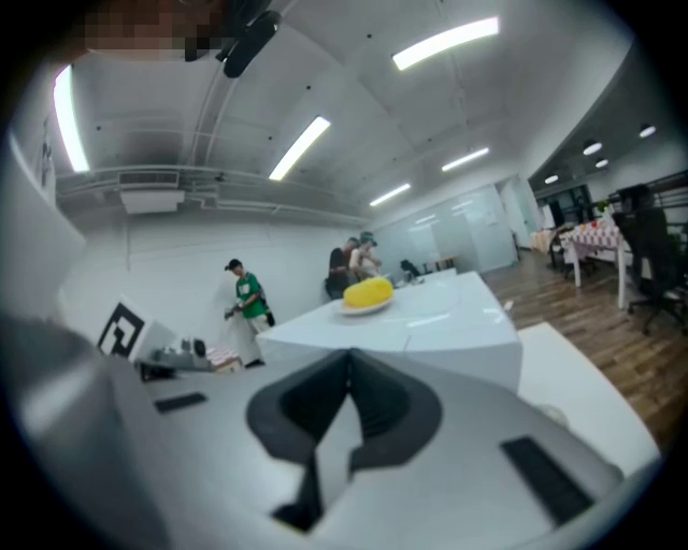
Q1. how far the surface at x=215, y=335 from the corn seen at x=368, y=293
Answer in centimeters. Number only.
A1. 304.7

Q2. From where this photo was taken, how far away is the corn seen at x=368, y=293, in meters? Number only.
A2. 0.284

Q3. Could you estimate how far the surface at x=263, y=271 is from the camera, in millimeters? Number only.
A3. 3052

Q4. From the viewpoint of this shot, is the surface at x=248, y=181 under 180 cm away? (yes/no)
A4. no

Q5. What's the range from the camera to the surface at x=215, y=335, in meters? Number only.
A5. 2.117

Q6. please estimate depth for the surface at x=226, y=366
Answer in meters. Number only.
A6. 0.887

